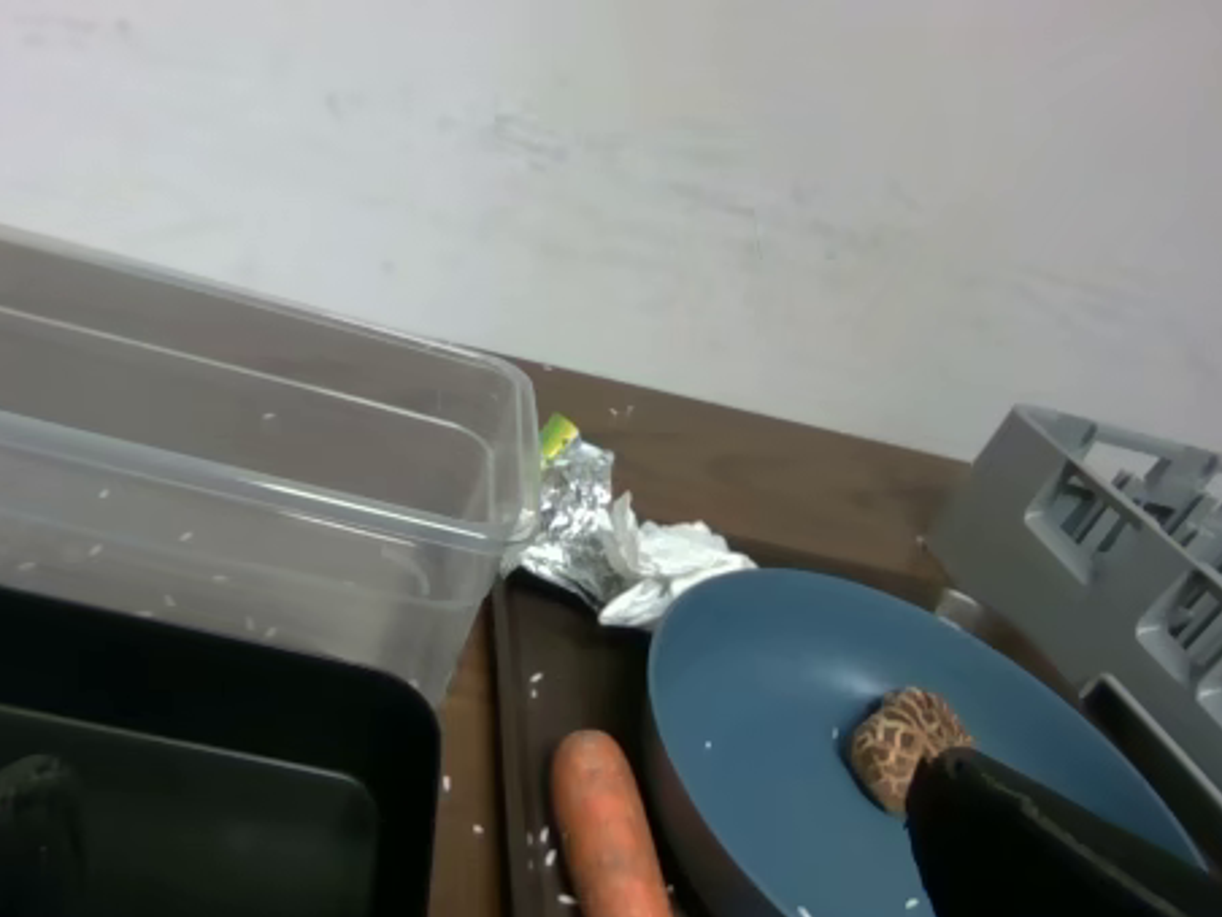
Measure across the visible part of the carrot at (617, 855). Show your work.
Real size ≈ 2.7 cm
Opposite edges: (566, 871), (651, 846)
Apparent size = sqrt((651 - 566)^2 + (871 - 846)^2) = 89 px
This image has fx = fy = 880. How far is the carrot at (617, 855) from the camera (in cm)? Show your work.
Depth = focal length * real size / apparent size = 880 * 2.7 / 89 = 26.7 cm
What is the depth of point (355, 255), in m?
0.578
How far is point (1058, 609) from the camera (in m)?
0.452
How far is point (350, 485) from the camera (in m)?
0.384
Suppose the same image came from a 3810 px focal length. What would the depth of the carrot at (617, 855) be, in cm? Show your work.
Depth = focal length * real size / apparent size = 3810 * 2.7 / 89 = 115.6 cm
